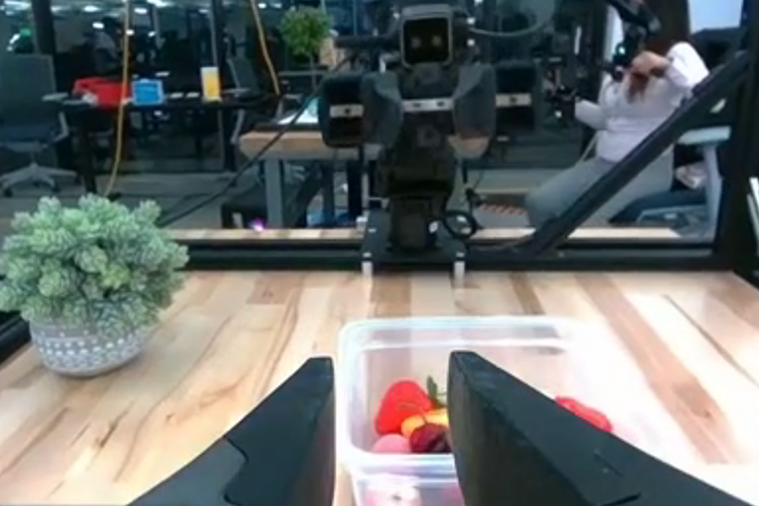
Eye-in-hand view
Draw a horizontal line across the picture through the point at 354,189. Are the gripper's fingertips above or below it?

below

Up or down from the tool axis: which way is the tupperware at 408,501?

down

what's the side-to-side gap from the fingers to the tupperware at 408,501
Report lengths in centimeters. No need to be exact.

right by 3 centimetres

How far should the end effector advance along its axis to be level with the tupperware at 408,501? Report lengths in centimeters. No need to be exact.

16 centimetres

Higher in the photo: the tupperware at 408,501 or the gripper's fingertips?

the gripper's fingertips

